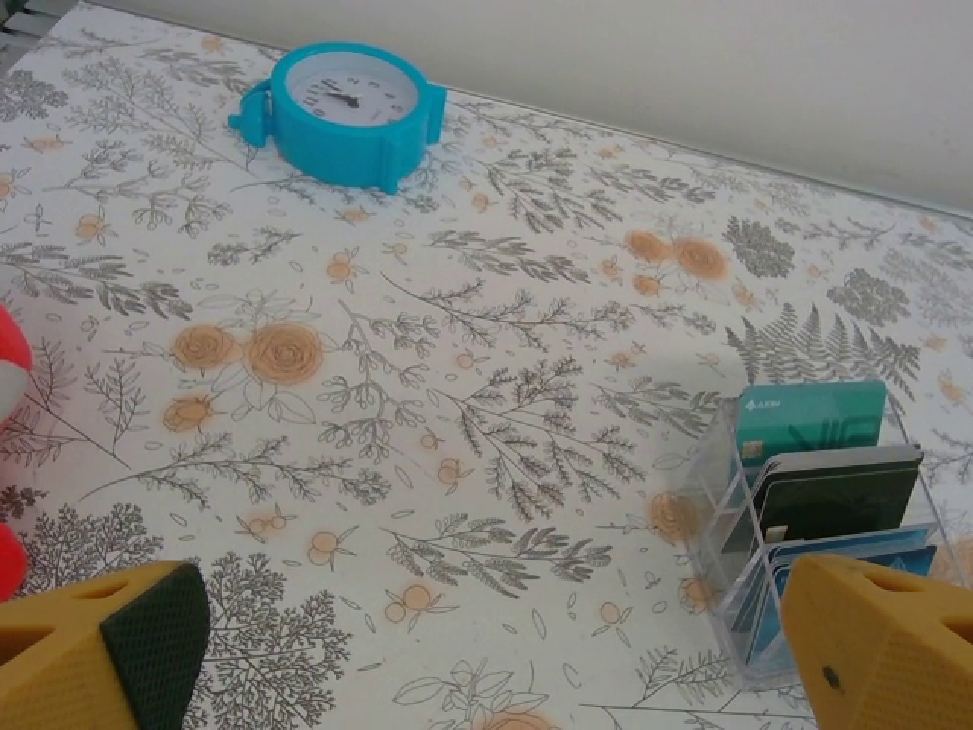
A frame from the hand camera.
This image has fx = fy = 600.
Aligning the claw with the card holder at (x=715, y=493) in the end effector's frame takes 10.8 centimetres right and 10.5 centimetres down.
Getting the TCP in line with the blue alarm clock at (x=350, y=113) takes 9.2 centimetres left and 5.4 centimetres up.
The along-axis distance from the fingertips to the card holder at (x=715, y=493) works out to 16.2 centimetres.
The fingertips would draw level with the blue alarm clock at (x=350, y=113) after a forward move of 35.9 centimetres.
